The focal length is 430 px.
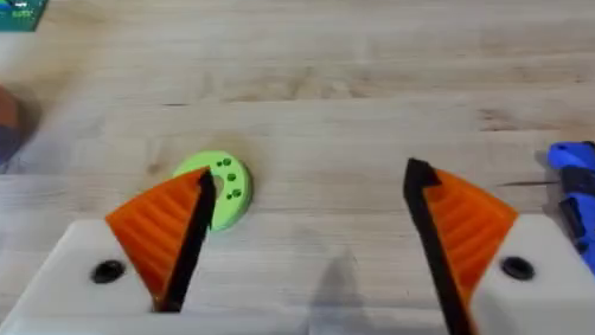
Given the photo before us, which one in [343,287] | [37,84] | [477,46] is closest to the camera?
[343,287]

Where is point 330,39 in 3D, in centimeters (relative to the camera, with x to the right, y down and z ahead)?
(4.1, -16.2, 54.1)

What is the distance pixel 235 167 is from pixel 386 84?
0.661ft

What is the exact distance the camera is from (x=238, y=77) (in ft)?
1.78

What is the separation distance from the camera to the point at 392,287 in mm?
429

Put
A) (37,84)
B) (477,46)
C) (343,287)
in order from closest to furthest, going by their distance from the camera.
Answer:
(343,287) < (477,46) < (37,84)

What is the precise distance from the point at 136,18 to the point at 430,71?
0.41m

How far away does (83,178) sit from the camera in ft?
1.71

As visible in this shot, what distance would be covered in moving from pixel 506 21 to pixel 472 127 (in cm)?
14.9

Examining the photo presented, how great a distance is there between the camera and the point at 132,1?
2.017 ft

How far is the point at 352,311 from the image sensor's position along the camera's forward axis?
427 millimetres

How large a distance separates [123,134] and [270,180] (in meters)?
0.20

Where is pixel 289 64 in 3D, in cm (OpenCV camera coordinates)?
(-1.0, -12.9, 53.7)

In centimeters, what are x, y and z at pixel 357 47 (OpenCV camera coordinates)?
(7.4, -14.8, 53.1)

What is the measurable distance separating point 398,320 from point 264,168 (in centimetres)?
21.0

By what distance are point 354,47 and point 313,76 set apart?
0.06 metres

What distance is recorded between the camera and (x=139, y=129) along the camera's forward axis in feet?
1.76

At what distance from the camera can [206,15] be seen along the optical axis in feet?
1.92

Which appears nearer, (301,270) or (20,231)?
(301,270)

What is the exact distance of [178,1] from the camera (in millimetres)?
601

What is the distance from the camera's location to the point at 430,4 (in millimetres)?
537

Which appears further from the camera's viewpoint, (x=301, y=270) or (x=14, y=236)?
(x=14, y=236)

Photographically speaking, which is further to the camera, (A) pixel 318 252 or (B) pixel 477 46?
(B) pixel 477 46
